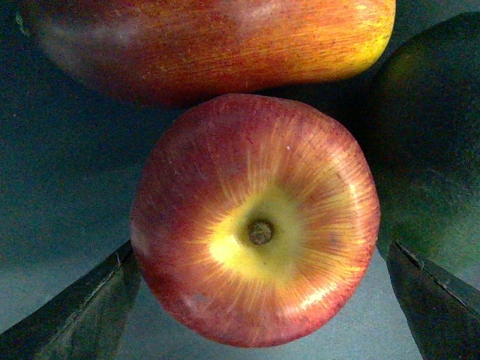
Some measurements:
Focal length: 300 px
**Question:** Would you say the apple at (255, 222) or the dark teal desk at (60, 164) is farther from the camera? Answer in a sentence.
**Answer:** That would be the dark teal desk.

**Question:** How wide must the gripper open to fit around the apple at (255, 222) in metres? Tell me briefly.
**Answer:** Around 0.062 m, I'd say.

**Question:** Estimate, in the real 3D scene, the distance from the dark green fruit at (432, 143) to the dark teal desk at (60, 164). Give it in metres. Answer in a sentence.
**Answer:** The distance is about 0.150 m.

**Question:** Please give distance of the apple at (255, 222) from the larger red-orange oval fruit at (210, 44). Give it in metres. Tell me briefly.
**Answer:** Close to 0.048 m.

